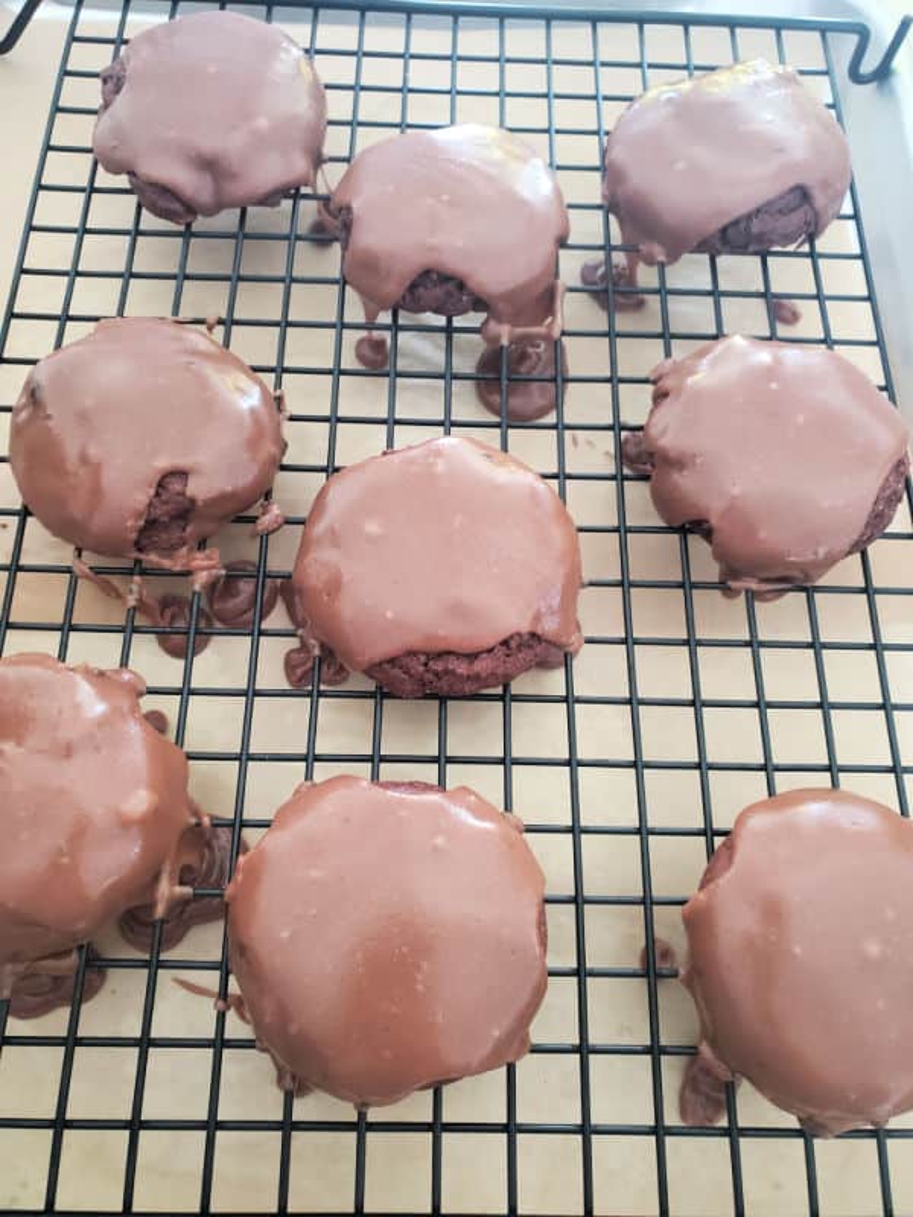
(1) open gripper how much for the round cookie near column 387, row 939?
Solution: 7.5 cm
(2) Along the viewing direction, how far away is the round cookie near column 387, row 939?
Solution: 39.0 cm
